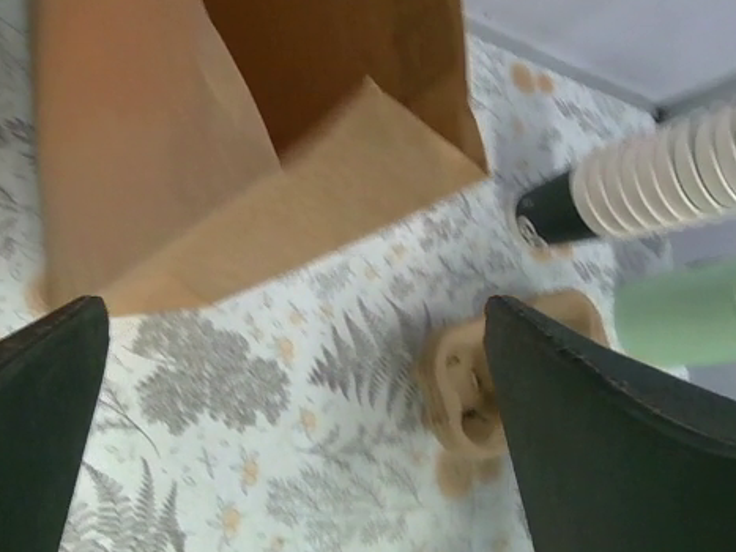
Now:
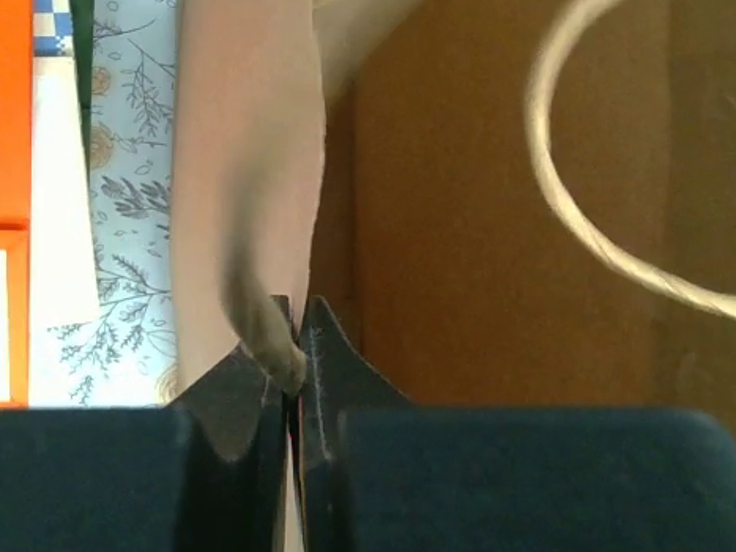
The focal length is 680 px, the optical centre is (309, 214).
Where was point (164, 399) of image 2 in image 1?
[38, 303]
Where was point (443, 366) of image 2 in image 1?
hidden
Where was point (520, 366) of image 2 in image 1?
[321, 119]
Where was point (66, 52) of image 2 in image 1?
out of view
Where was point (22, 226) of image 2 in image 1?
out of view
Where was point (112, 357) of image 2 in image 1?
out of view
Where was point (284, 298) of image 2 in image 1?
moved
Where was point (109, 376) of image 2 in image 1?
out of view
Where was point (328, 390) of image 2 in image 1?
on the gripper
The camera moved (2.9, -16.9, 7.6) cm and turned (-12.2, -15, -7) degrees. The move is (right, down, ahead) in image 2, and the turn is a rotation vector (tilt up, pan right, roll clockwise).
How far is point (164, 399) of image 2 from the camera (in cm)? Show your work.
In image 1: (38, 303)
Lens distortion: small
Without the rotation = (38, 303) rotated by (12.2, 15, 7) degrees = (230, 135)
Shift in y = 135 - 399 = -264 px
Pixels from centre = 135 - 214 = -79 px
Depth = (focal length * move down - pixels from centre * move ahead) / shift = (680 * (-16.9) - (-79) * 7.6) / (-264) = (-11492 - (-600.4)) / (-264) = -10891.6 / (-264) = 41.3 cm
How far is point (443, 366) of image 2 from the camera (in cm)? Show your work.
In image 1: hidden, so can't triangulate
Depth by eye: about 28.5 cm
